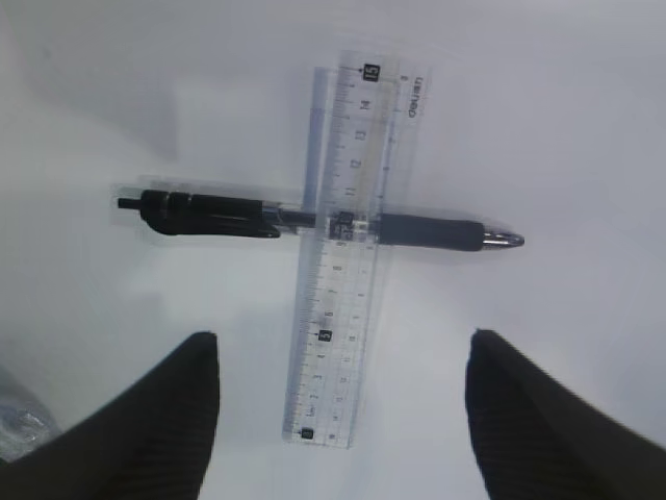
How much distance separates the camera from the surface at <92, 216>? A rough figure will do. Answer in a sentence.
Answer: The camera sees the surface at <92, 216> at a depth of 0.19 m.
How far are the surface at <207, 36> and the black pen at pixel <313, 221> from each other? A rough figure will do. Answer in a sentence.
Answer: Taking depth into account, the surface at <207, 36> and the black pen at pixel <313, 221> are 0.07 m apart.
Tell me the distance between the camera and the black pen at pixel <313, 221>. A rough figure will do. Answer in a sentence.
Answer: By my estimate, the black pen at pixel <313, 221> is 0.19 m from the camera.
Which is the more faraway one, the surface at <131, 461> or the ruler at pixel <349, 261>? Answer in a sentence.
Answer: Of the surface at <131, 461> and the ruler at pixel <349, 261>, the one with the larger depth is the ruler at pixel <349, 261>.
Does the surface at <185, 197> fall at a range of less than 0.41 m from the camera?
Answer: Yep
